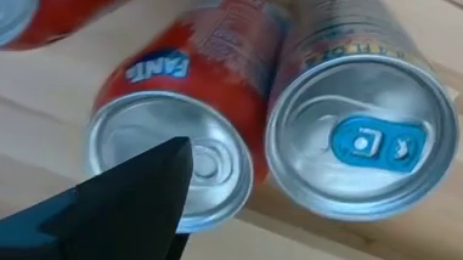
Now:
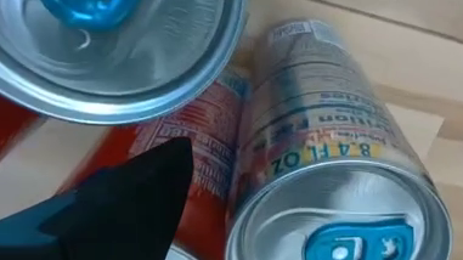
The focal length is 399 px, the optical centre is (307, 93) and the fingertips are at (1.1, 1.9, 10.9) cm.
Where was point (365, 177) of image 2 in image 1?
[394, 80]
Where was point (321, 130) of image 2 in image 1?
[365, 36]
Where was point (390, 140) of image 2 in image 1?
[420, 58]
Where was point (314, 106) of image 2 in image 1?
[359, 22]
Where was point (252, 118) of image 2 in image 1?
[296, 36]
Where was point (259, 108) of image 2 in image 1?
[305, 27]
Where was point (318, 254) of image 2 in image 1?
[343, 140]
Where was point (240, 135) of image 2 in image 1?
[281, 54]
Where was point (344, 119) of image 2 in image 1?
[384, 34]
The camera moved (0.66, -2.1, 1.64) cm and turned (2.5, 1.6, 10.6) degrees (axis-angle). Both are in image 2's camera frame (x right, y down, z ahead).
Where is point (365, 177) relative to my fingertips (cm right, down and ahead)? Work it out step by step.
In image 1: (394, 80)
Lens distortion: small
Corrected for the turn = (394, 80) rotated by (-2.5, -1.6, -10.6) degrees = (380, 83)
Disparity in y = 83 − 177 = -94 px
Pixels from centre = 83 − 93 = -10 px
Depth = (focal length × move down − pixels from centre × move ahead) / disparity = (399 × (-2.1) − (-10) × 1.64) / (-94) = (-837.9 − (-16.4)) / (-94) = -821.5 / (-94) = 8.7 cm
Right of the camera = (x − centre x) × depth / focal length = (365 − 307) × 8.7 / 399 = 1.3 cm
Down from the camera = (y − centre y) × depth / focal length = (177 − 93) × 8.7 / 399 = 1.8 cm
Offset = (right, down, depth) − fingertips = (1.3, 1.8, 8.7) − (1.1, 1.9, 10.9) = (0.2, -0.1, -2.2) cm
Between the fingers? yes
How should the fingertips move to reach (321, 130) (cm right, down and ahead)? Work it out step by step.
In image 1: (365, 36)
Lens distortion: small
Corrected for the turn = (365, 36) rotated by (-2.5, -1.6, -10.6) degrees = (344, 45)
Disparity in y = 45 − 130 = -85 px
Pixels from centre = 45 − 93 = -48 px
Depth = (focal length × move down − pixels from centre × move ahead) / disparity = (399 × (-2.1) − (-48) × 1.64) / (-85) = (-837.9 − (-78.72)) / (-85) = -759.18 / (-85) = 8.9 cm
Right of the camera = (x − centre x) × depth / focal length = (321 − 307) × 8.9 / 399 = 0.3 cm
Down from the camera = (y − centre y) × depth / focal length = (130 − 93) × 8.9 / 399 = 0.8 cm
Offset = (right, down, depth) − fingertips = (0.3, 0.8, 8.9) − (1.1, 1.9, 10.9) = (-0.8, -1.1, -2.0) cm
Between the fingers? maybe
